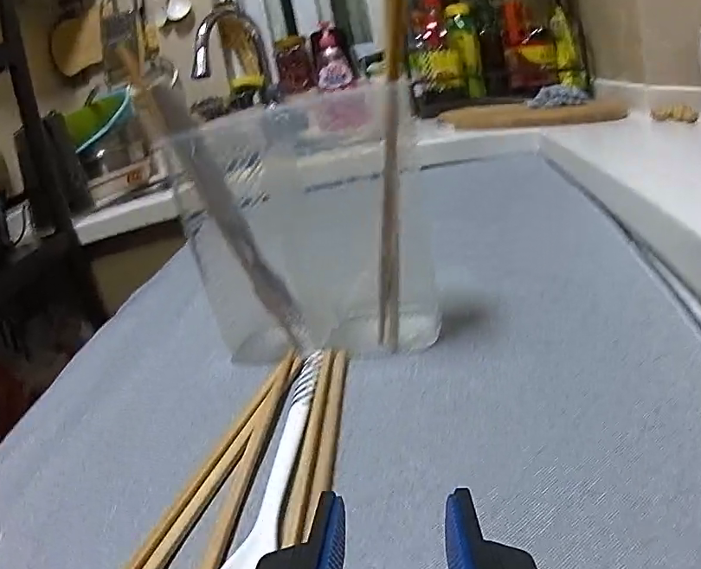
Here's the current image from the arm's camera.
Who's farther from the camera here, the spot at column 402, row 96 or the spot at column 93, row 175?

The spot at column 93, row 175.

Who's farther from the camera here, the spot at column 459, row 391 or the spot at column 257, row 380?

The spot at column 257, row 380.

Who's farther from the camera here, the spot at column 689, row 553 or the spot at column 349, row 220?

The spot at column 349, row 220.

